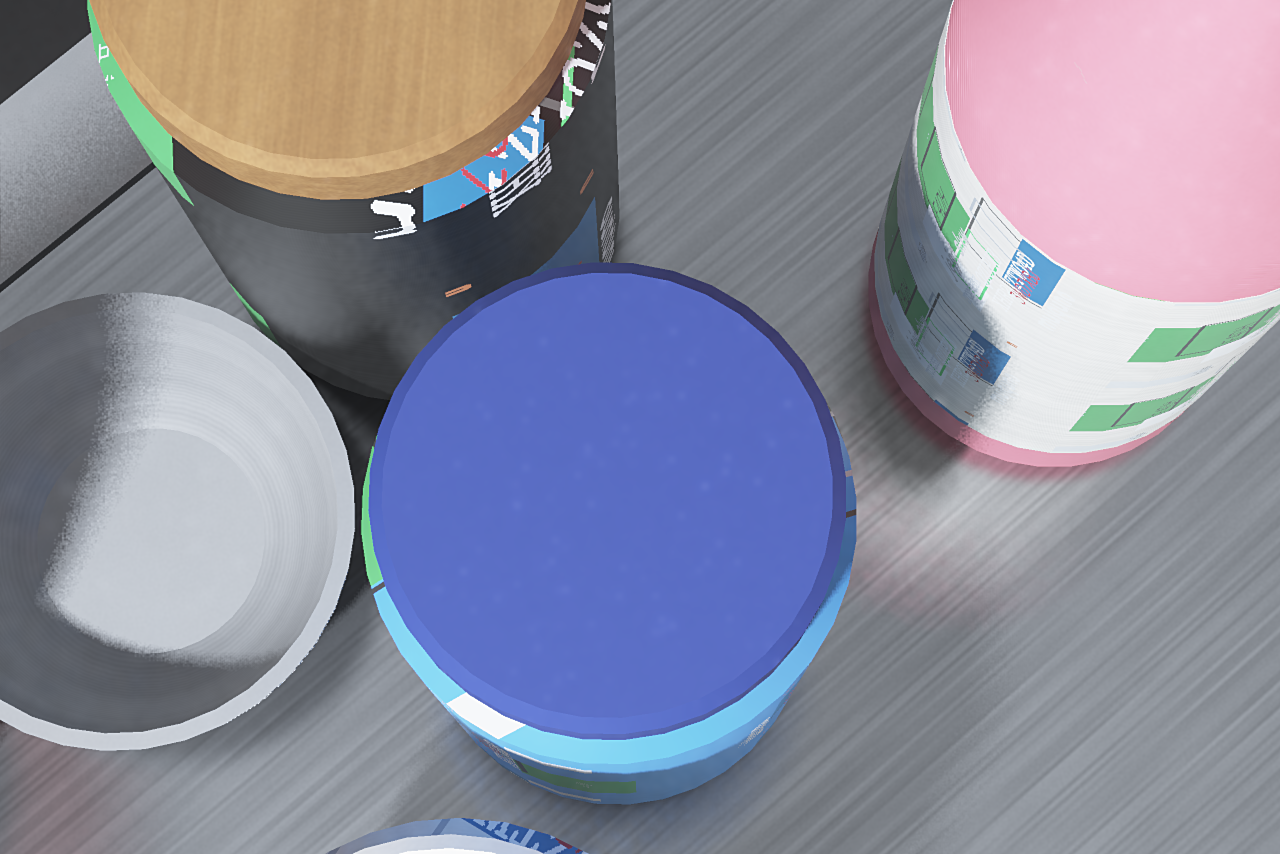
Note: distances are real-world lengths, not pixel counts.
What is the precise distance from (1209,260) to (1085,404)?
95 millimetres

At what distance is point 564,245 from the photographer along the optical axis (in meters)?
0.440

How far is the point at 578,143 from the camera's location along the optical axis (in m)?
0.400

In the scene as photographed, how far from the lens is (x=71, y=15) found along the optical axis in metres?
1.194

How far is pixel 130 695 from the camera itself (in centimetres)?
48.3

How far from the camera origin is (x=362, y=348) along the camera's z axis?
0.454m

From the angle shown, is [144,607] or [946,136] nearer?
[946,136]

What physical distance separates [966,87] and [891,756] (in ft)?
0.552

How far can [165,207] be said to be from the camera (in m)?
0.511

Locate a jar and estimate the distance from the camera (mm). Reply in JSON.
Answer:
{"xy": [609, 527], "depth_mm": 357}

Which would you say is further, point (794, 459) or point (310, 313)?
point (310, 313)

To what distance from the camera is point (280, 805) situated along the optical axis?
1.606 feet

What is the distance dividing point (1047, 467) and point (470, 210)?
0.160 metres

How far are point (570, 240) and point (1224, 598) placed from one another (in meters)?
0.146

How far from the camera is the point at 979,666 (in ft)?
1.621

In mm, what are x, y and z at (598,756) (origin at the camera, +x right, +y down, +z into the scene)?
(-6, 46, 371)

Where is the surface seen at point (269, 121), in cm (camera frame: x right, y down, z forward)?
(-5.0, -4.1, 36.1)

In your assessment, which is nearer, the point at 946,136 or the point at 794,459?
the point at 794,459
